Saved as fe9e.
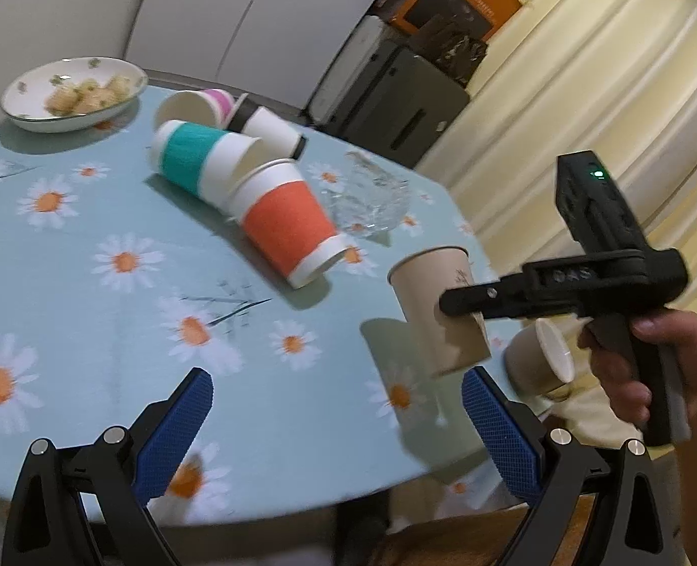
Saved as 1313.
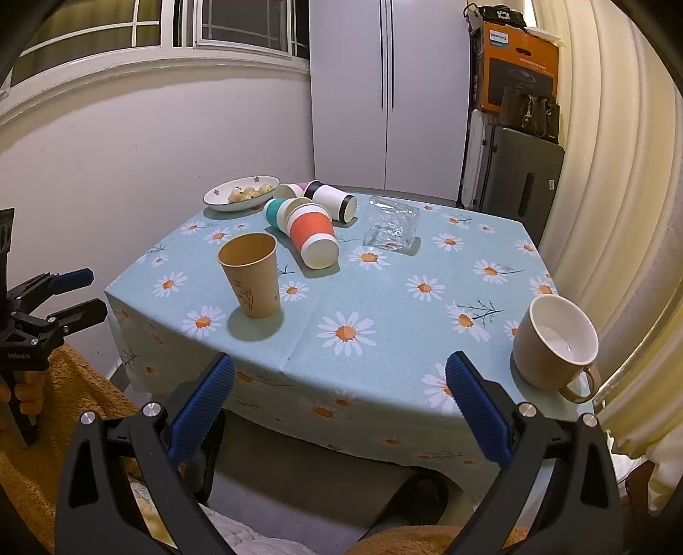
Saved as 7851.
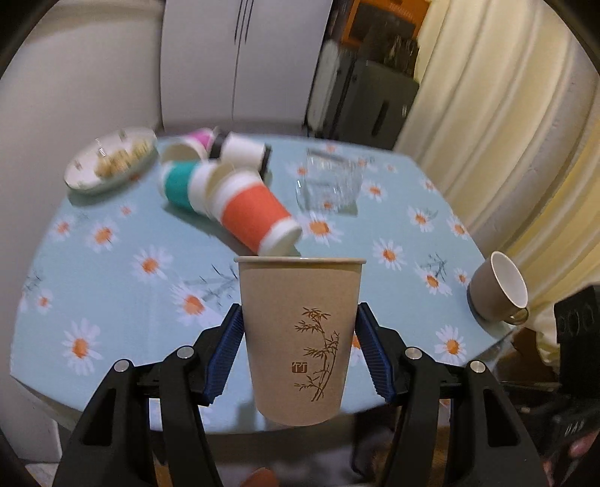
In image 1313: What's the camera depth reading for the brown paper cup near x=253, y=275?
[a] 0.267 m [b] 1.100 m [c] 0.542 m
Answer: a
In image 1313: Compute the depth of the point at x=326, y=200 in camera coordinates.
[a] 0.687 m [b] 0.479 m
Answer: b
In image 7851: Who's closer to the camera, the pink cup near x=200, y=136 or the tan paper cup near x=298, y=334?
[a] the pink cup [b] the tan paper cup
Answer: b
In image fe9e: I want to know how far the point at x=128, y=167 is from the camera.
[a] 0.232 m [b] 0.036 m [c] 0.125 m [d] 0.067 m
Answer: a
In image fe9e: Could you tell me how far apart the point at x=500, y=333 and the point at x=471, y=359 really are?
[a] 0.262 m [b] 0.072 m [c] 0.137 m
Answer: a
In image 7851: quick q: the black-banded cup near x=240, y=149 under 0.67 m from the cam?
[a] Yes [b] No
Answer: a
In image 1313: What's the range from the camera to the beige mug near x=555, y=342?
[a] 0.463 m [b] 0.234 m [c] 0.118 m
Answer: b
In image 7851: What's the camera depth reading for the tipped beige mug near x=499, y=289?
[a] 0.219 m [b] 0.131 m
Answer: a
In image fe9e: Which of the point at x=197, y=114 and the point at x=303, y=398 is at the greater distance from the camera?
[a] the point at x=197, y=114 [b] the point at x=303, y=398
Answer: a
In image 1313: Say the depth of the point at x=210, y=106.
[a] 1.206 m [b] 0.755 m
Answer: b
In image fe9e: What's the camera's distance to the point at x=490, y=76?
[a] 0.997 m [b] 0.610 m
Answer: a
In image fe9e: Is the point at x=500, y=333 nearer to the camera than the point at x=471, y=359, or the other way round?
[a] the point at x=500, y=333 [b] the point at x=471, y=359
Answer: b
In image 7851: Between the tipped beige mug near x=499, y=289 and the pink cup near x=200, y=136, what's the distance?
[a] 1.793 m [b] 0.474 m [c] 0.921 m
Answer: b
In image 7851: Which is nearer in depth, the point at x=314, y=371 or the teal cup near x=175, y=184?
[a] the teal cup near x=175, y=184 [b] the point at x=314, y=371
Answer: b
